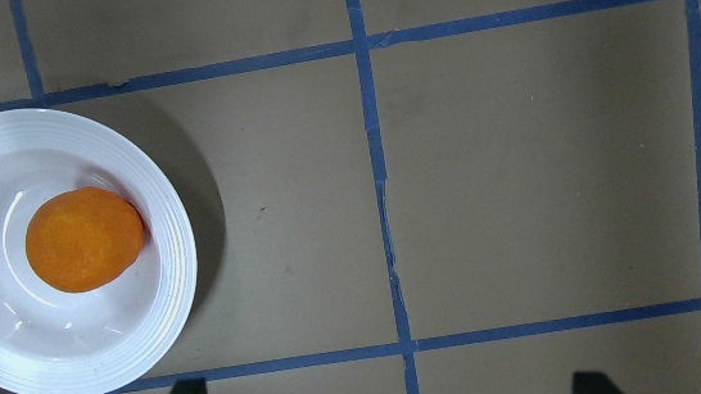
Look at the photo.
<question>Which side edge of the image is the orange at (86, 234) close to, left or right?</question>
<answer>left</answer>
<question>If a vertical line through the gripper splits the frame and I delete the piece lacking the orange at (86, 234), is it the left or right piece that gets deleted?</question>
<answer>right</answer>
